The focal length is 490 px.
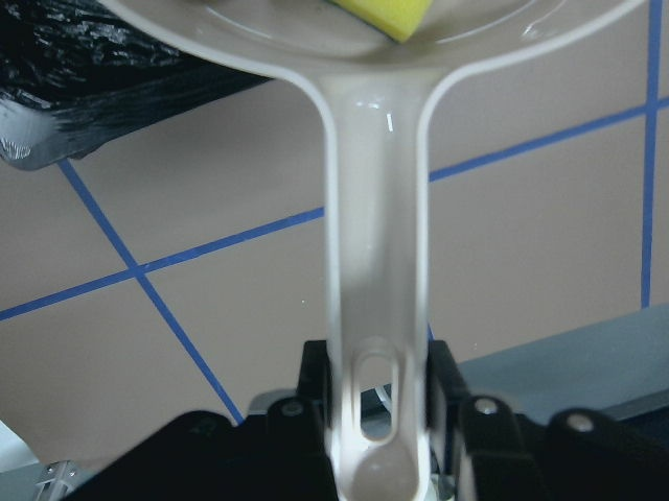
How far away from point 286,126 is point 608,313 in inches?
15.83

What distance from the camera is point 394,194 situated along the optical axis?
143 millimetres

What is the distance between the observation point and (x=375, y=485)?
0.14 m

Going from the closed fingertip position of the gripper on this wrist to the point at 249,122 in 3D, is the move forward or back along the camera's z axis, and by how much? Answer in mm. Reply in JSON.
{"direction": "forward", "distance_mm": 225}

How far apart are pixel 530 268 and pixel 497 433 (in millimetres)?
421

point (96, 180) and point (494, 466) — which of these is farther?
point (96, 180)

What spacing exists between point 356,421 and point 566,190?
375 mm

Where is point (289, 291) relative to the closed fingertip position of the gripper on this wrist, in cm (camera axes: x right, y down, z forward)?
(-6.4, 0.2, 31.4)

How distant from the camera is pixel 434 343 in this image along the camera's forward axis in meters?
0.15

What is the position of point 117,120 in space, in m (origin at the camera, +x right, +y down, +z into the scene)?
(-0.126, -0.072, 0.273)

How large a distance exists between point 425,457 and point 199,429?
0.07 m

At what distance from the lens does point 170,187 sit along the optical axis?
405 mm

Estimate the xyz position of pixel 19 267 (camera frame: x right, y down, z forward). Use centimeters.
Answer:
(-28.5, 1.6, 42.9)

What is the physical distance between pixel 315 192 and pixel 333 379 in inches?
11.46

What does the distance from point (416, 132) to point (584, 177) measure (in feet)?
1.20

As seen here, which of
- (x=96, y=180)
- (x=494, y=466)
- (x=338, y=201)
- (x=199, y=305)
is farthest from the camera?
(x=199, y=305)

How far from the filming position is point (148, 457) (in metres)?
0.09

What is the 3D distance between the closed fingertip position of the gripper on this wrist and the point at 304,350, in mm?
27

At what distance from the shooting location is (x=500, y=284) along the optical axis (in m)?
0.50

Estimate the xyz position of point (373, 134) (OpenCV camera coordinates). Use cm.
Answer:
(0.9, -3.4, 14.3)

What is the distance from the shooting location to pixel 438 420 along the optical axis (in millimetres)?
131

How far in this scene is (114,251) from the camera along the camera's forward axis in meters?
0.43

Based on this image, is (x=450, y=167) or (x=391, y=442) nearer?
(x=391, y=442)

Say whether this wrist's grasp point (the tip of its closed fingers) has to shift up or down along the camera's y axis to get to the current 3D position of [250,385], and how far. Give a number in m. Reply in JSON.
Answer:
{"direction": "down", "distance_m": 0.110}

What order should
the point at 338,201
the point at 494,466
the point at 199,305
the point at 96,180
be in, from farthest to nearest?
the point at 199,305
the point at 96,180
the point at 338,201
the point at 494,466

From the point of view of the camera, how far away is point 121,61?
27.2 cm
